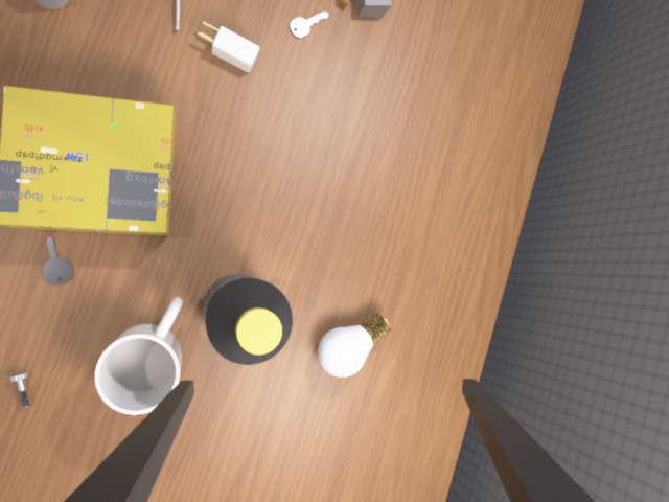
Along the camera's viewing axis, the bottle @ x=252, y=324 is 34cm out.
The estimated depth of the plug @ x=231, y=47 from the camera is 52cm.
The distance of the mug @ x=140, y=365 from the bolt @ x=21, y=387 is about 10cm.
